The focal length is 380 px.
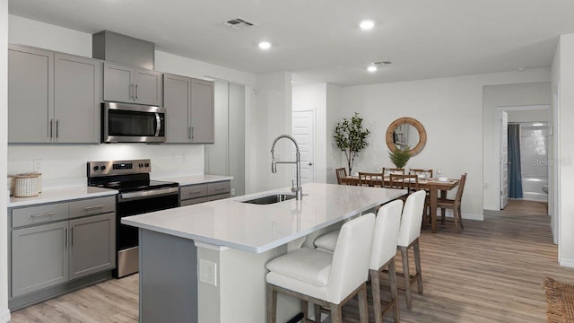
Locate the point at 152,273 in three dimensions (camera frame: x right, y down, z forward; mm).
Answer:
(-834, 695, 2340)

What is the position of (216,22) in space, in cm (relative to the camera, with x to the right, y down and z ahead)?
(-71, -139, 377)

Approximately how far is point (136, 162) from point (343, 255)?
3325mm

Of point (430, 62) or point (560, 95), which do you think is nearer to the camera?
point (560, 95)

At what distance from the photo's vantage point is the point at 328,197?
10.5ft

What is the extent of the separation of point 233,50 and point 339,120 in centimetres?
371

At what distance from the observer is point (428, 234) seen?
5.64 m

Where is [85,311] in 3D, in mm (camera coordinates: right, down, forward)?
(-1627, 1214, 3039)

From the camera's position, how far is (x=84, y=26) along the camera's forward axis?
151 inches

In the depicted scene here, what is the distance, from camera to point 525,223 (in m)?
6.40

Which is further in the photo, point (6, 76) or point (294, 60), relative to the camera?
point (294, 60)

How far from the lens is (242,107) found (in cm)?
646

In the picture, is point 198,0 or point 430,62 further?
point 430,62

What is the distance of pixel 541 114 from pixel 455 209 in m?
4.55

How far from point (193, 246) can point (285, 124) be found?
4258 millimetres

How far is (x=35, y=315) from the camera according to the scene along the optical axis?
9.80 feet

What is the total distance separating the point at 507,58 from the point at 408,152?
2.32 m

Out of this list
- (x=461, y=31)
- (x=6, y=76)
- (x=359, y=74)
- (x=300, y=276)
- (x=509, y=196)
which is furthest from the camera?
(x=509, y=196)

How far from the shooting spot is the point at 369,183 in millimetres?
6301

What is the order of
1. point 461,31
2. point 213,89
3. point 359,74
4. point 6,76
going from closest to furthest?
1. point 6,76
2. point 461,31
3. point 213,89
4. point 359,74

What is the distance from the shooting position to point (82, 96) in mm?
3695

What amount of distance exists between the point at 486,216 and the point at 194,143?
5512 mm

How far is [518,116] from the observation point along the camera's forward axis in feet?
28.5
